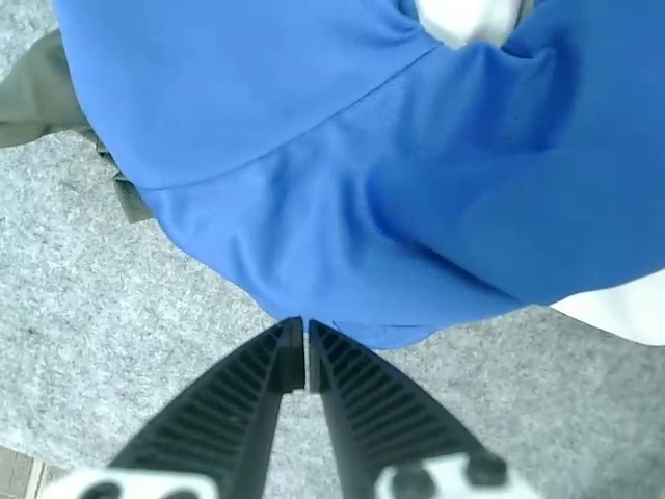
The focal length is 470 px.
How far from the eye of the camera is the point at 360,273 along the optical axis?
0.158 metres

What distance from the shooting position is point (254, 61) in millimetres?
147

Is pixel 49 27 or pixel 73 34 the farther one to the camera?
pixel 49 27

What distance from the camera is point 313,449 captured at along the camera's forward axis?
24.7 centimetres

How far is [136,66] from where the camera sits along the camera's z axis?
142mm

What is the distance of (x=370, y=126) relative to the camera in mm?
154

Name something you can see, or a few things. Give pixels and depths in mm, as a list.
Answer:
- bright blue shirt (364, 156): 159 mm
- dark olive shirt (42, 99): 149 mm
- white shirt (623, 313): 184 mm

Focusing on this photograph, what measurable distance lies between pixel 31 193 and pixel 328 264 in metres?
0.154

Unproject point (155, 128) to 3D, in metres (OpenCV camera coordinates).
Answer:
(-0.055, -0.038, 0.148)

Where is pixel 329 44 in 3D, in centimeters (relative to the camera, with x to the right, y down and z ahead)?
(0.0, -6.4, 14.6)

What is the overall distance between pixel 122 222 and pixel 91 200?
0.055ft

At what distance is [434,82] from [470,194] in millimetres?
37

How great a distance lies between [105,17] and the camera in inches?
5.34

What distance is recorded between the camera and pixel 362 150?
0.159 metres

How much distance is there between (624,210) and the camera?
0.127 m

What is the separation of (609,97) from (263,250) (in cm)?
11.2

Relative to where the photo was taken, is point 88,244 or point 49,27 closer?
point 49,27

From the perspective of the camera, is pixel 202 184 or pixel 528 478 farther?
pixel 528 478
